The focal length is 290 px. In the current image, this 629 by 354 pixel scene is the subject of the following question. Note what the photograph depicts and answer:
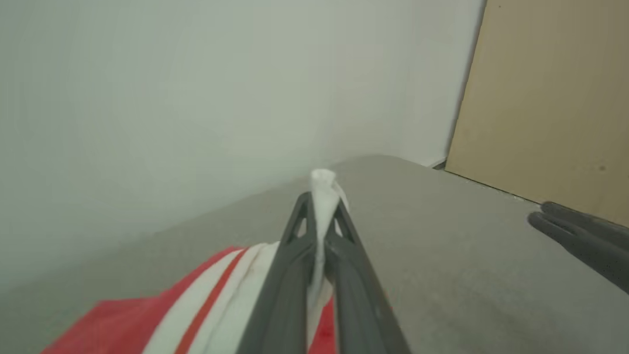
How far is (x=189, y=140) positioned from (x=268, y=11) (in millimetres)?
301

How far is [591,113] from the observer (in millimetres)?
821

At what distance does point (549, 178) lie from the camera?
3.091 ft

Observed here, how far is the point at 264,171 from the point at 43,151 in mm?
390

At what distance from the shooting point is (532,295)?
33.9cm

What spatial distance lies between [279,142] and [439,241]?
0.406 m

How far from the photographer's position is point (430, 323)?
289 mm

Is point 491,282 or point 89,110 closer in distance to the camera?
point 491,282

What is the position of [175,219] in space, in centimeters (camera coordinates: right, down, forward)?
(-27.1, 8.3, 54.4)

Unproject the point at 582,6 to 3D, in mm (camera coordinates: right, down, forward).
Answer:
(751, -480, 778)

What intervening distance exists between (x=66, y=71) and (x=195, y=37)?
0.201m

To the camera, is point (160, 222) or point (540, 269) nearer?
point (540, 269)

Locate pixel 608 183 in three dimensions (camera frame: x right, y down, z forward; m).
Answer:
(0.899, 0.018, 0.836)

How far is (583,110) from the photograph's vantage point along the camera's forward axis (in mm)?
832

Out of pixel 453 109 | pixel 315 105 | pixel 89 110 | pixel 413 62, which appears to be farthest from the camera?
pixel 453 109

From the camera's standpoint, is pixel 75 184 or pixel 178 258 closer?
pixel 178 258

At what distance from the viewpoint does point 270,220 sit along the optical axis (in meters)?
0.461

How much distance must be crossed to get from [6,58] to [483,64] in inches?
47.24

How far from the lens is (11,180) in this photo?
367mm

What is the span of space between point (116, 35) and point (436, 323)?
0.576 m

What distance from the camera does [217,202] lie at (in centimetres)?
59.9

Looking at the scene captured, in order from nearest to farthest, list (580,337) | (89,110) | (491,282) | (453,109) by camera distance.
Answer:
(580,337) < (491,282) < (89,110) < (453,109)

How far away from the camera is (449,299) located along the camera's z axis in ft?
1.065
